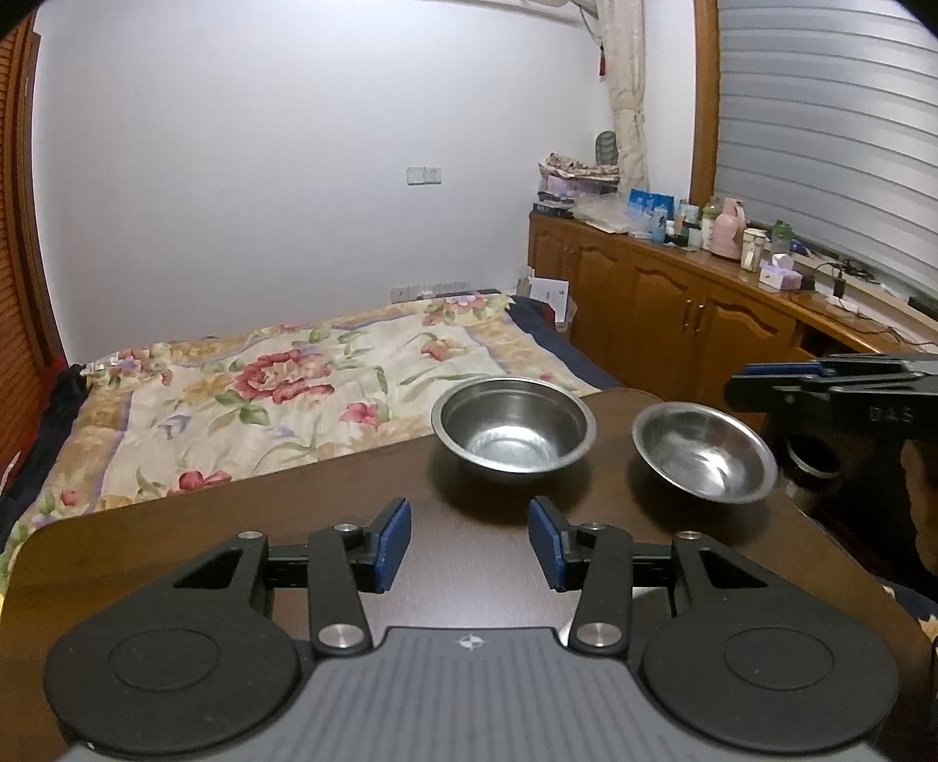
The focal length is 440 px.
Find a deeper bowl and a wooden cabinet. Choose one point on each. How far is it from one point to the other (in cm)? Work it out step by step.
Deeper bowl: at (513, 425), depth ≈ 39.7 cm
Wooden cabinet: at (675, 305), depth ≈ 143.7 cm
Offset across the image ≈ 78.4 cm
Depth offset = 143.7 - 39.7 = 104.0 cm
Total distance = √(offset across the image² + depth offset²) = √(78.4² + 104.0²) = 130.2 cm
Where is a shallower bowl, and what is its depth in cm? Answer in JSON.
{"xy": [704, 452], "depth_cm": 37.6}
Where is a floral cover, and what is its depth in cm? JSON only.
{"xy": [294, 387], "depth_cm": 99.5}
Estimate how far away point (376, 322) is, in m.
1.325
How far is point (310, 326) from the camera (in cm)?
130.5
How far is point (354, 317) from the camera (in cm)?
136.0
